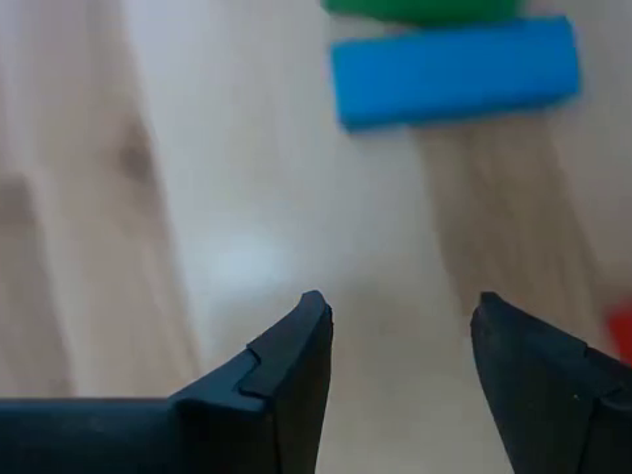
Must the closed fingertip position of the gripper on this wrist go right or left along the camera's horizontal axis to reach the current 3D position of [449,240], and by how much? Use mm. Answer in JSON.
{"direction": "right", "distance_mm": 23}

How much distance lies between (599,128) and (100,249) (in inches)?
6.84

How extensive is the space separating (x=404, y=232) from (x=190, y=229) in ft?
0.236

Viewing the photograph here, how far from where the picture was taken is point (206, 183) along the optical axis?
149mm

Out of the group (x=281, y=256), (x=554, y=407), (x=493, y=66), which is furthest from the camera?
(x=281, y=256)

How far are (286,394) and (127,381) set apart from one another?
0.341ft

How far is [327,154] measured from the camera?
0.474 ft

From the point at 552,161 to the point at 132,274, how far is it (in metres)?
0.146

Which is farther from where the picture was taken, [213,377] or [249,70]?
[249,70]

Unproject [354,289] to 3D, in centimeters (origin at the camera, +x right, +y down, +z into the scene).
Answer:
(1.3, 1.7, 14.1)

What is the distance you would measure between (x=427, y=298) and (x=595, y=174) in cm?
7.1

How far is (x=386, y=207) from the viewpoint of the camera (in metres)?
0.141

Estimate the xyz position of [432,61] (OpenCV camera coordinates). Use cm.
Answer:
(3.5, -5.3, 12.6)

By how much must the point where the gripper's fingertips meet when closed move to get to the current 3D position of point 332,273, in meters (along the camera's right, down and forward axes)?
(-0.016, -0.008, 0.035)

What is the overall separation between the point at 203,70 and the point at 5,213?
83mm

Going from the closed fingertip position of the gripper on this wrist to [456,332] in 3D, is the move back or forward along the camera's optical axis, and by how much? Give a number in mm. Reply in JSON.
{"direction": "forward", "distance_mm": 29}

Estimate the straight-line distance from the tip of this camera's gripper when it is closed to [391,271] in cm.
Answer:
3.4

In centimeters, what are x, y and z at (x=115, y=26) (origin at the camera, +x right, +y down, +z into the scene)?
(-6.9, -7.3, 15.5)

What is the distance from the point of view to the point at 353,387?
0.457ft

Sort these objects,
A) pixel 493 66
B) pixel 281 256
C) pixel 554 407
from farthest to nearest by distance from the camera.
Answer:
1. pixel 281 256
2. pixel 493 66
3. pixel 554 407

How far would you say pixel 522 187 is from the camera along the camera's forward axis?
13.7 cm

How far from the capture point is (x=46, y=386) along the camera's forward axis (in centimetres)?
15.1

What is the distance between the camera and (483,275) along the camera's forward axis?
0.136m

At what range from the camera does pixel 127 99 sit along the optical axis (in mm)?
153

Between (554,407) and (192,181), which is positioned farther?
(192,181)

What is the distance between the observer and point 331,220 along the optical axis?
0.470 feet
